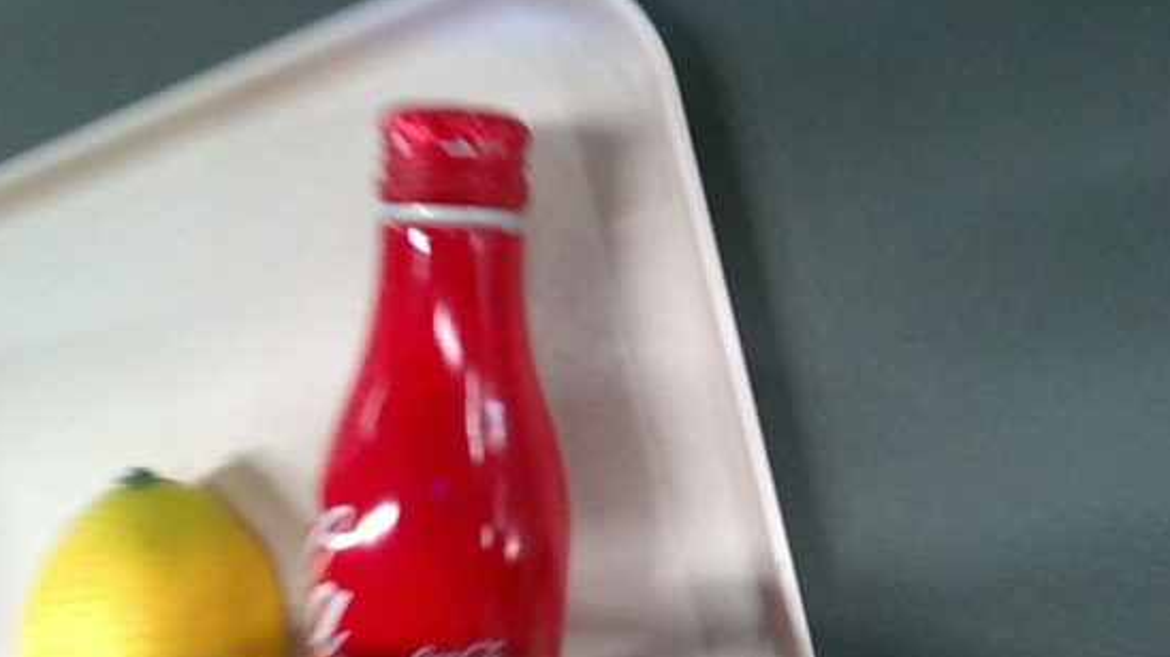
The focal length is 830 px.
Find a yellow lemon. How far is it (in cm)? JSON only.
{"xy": [150, 617], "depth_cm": 17.0}
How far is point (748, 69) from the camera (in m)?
0.161
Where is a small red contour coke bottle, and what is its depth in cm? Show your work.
Pixel: (440, 591)
Endpoints: (320, 505), (568, 517)
Size in the image = sqrt((568 - 320)^2 + (517 - 505)^2) = 248 px
True size: about 4.6 cm
Distance from the camera = focal length * true size / size in the image = 830 * 4.6 / 248 = 15.4 cm
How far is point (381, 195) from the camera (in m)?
0.147
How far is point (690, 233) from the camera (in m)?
0.166
